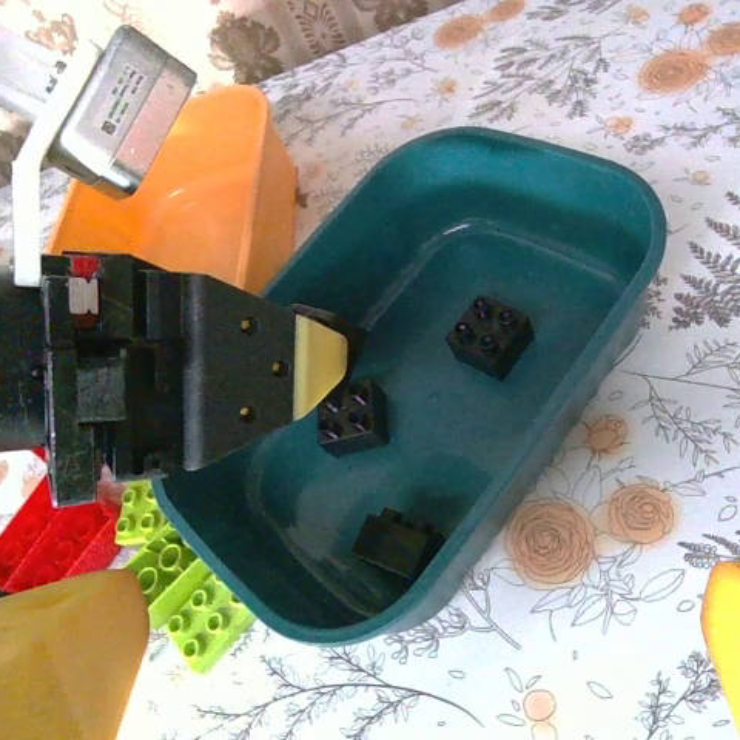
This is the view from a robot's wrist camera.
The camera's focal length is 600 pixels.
To bring the lime green brick seen at (168,569) to the middle of the view, should the image content be dragged left or right? Right.
If this image were rotated 180 degrees, which side of the lime green brick seen at (168,569) would the gripper be on, left or right? Left.
If the gripper slid straight sideways into the lime green lego seen at (208,623), which side of the lime green lego seen at (208,623), as the camera sees it, would not take the hit, left or right? Left.
